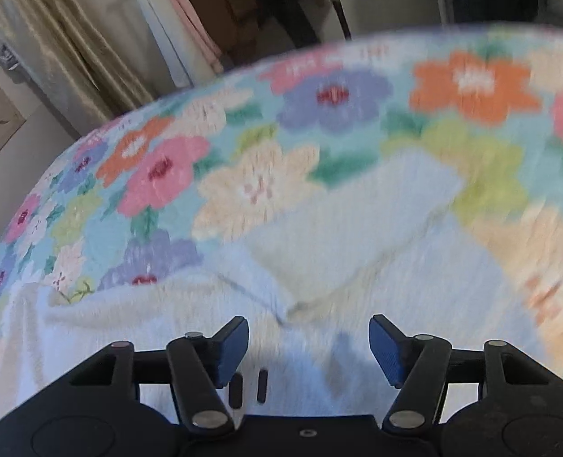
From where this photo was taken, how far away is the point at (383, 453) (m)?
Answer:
0.047 m
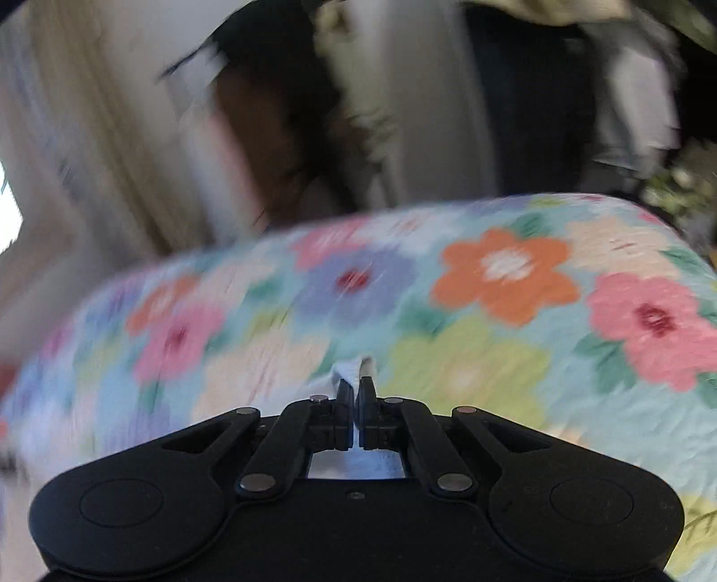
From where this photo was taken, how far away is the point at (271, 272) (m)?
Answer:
0.504 m
